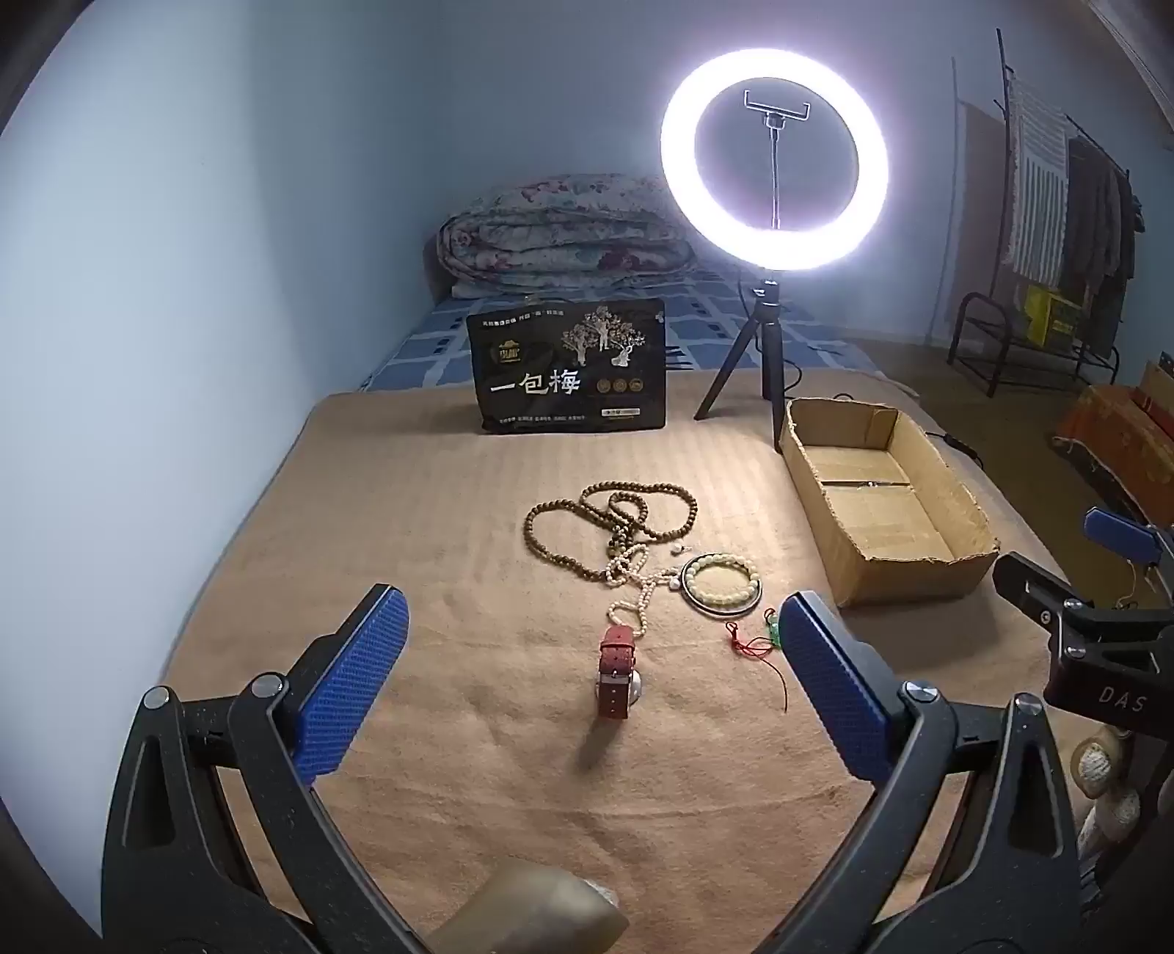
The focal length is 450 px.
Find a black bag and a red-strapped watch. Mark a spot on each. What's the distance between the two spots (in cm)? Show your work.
Black bag: at (552, 365), depth ~ 54.1 cm
Red-strapped watch: at (617, 650), depth ~ 25.8 cm
Offset across the image ~ 24.0 cm
Depth offset = 54.1 - 25.8 = 28.3 cm
Straight-line distance = sqrt(offset across the image**2 + depth offset**2) = sqrt(24.0**2 + 28.3**2) = 37.1 cm
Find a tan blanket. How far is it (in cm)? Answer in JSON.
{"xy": [715, 803], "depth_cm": 21.4}
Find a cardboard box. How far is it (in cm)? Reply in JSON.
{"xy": [899, 528], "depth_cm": 38.4}
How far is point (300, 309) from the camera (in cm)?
56.1
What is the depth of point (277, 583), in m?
0.359
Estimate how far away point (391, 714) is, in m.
0.268
